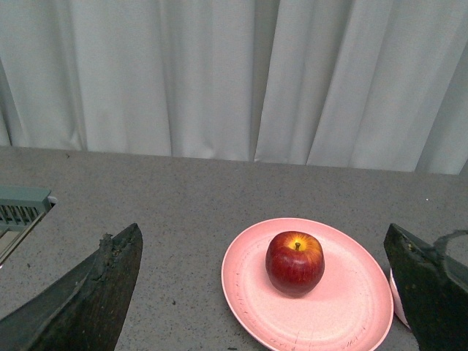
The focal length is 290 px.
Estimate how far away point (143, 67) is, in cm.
59.5
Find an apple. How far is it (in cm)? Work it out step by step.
Pixel: (295, 261)
Opposite edges: (295, 231), (295, 296)
Span in the image = 296 - 231 = 65 px
Actual span ≈ 8.3 cm
Distance from the camera = focal length · actual span / span in the image = 290 · 8.3 / 65 = 37.0 cm
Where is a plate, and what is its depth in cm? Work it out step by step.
Pixel: (346, 312)
Opposite edges: (222, 284), (387, 284)
Span in the image = 387 - 222 = 165 px
Actual span ≈ 22.4 cm
Distance from the camera = focal length · actual span / span in the image = 290 · 22.4 / 165 = 39.4 cm
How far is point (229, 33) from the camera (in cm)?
55.1
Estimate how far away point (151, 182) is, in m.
0.612
